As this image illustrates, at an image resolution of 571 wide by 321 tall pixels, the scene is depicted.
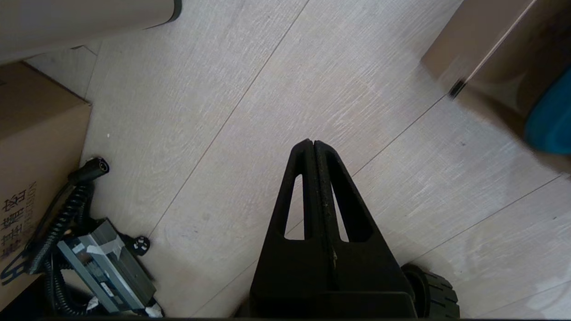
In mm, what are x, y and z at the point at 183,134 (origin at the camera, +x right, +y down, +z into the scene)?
(-160, -41, 473)

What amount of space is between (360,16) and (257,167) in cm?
25.6

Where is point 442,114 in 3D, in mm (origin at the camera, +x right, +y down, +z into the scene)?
(192, -56, 366)

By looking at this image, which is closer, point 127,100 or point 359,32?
point 359,32

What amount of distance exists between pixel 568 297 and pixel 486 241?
0.187 m

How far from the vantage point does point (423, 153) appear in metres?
0.400

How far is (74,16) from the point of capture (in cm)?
24.8

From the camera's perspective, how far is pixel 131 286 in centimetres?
63.2

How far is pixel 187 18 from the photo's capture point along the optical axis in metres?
0.375

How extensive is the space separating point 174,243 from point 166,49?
39.4cm

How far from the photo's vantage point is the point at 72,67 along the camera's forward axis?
0.452 meters

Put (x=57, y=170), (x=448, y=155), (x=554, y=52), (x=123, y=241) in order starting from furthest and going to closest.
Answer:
(x=123, y=241), (x=57, y=170), (x=448, y=155), (x=554, y=52)

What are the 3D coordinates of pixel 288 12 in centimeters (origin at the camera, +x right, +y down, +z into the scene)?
(0.3, -17.1, 34.5)

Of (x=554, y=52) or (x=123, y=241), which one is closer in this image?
(x=554, y=52)

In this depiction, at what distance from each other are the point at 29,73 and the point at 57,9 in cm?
31.1

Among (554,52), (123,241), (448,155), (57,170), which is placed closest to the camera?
(554,52)

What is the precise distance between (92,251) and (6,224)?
0.545ft

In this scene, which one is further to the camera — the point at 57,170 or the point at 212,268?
the point at 212,268

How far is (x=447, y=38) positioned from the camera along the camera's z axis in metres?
0.300

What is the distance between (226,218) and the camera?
0.551 m

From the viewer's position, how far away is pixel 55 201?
527 millimetres

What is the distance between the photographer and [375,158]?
0.420 m

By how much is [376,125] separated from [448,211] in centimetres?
18.1
